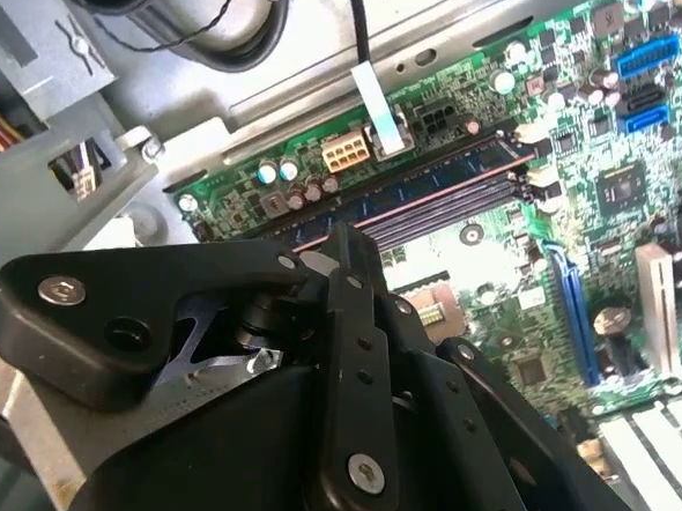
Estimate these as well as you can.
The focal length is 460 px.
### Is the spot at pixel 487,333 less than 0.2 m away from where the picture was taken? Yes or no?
No

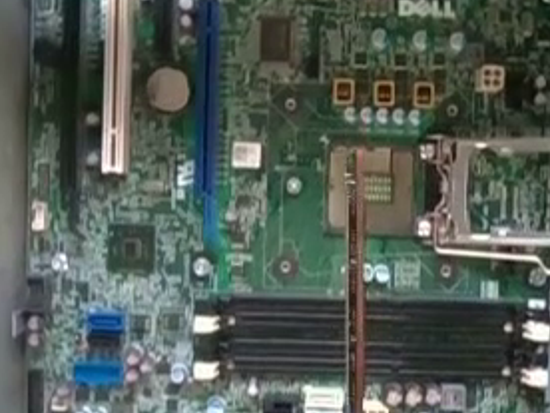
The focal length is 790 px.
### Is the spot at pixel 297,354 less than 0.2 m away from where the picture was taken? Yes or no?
No

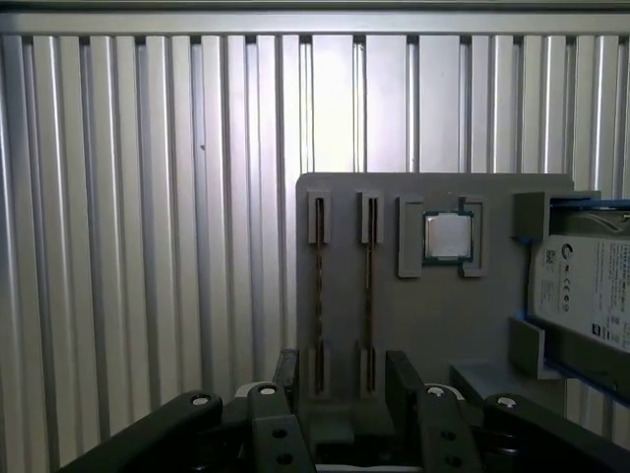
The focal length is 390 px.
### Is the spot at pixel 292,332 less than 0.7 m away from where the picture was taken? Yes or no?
Yes

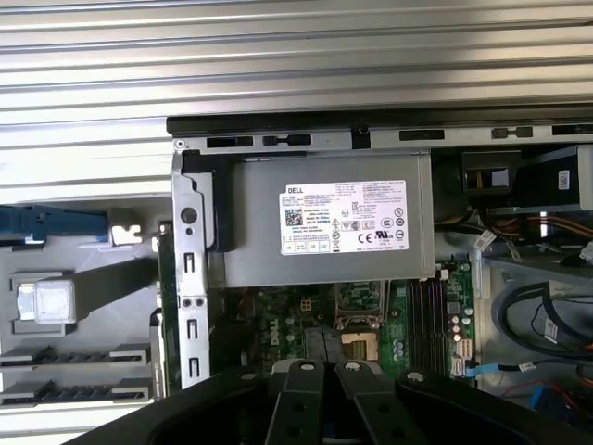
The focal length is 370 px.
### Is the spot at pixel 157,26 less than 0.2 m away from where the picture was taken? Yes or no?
No

